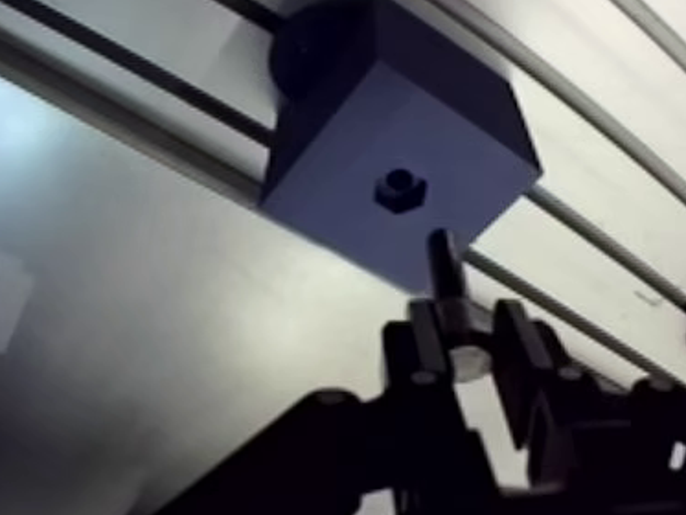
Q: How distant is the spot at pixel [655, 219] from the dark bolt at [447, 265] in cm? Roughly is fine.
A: 20
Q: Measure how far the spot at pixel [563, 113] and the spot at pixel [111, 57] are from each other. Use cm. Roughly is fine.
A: 20
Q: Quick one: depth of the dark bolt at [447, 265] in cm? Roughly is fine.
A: 19
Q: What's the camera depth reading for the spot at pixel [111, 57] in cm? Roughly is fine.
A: 29
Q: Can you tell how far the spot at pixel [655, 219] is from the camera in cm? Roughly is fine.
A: 34
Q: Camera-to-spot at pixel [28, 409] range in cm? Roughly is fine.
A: 45
